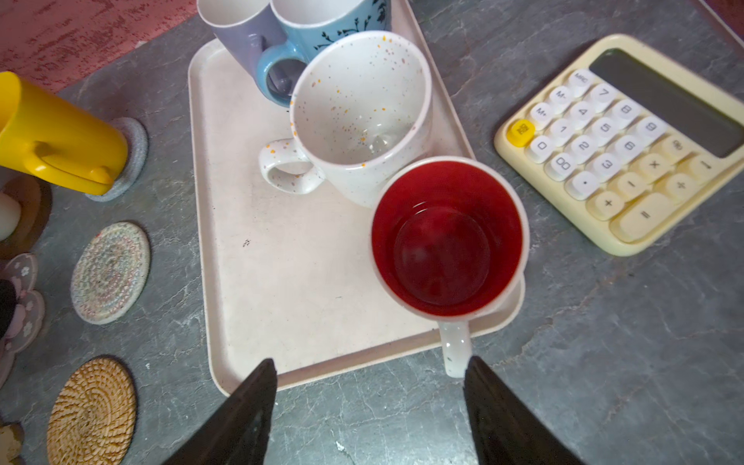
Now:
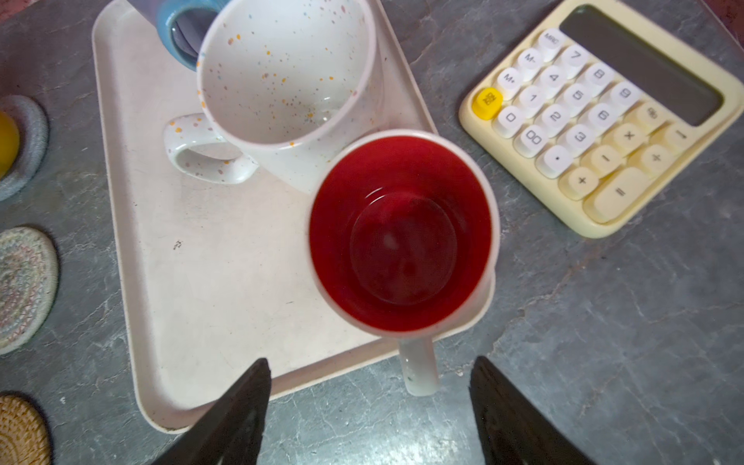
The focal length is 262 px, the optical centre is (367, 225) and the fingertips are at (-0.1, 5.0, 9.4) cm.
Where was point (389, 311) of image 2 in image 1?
[426, 306]
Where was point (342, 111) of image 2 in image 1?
[404, 141]
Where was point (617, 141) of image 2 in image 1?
[642, 169]
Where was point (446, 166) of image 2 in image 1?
[484, 187]
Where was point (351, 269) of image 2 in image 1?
[395, 269]
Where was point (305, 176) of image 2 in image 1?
[366, 190]
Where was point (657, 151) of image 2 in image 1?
[682, 179]
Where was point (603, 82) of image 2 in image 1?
[629, 117]
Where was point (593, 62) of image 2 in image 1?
[621, 98]
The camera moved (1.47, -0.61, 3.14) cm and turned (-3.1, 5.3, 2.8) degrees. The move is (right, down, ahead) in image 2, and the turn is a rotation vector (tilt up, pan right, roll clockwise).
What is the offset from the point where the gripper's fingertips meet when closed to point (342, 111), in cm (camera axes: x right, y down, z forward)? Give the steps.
Match in image 1: (404, 141)
Lens distortion: small
Corrected for the turn = (404, 141) rotated by (3.1, -5.3, -2.8) degrees = (375, 125)
Shift in x = 375 - 342 = 33 px
Pixels from centre = 375 - 367 = 8 px
Depth = (focal length × move right - pixels from centre × move ahead) / shift = (262 × 1.47 - 8 × 3.14) / 33 = (385.14 - 25.12) / 33 = 360.02 / 33 = 10.9 cm
Right of the camera ≈ -1.0 cm
Down from the camera ≈ -4.5 cm
From the fingertips = (right, down, depth) - fingertips = (-1.0, -4.5, 10.9) - (-0.1, 5.0, 9.4) = (-0.9, -9.5, 1.5) cm
Would closing now pinch that exact spot? no
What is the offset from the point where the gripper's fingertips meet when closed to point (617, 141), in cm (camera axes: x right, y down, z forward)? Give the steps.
Match in image 1: (642, 169)
Lens distortion: small
Corrected for the turn = (642, 169) rotated by (3.1, -5.3, -2.8) degrees = (596, 148)
Shift in x = 596 - 617 = -21 px
Pixels from centre = 596 - 367 = 229 px
Depth = (focal length × move right - pixels from centre × move ahead) / shift = (262 × 1.47 - 229 × 3.14) / (-21) = (385.14 - 719.06) / (-21) = -333.92 / (-21) = 15.9 cm
Right of the camera ≈ 15.2 cm
Down from the camera ≈ -4.8 cm
From the fingertips = (right, down, depth) - fingertips = (15.2, -4.8, 15.9) - (-0.1, 5.0, 9.4) = (15.3, -9.8, 6.5) cm
Would closing now pinch that exact spot? no
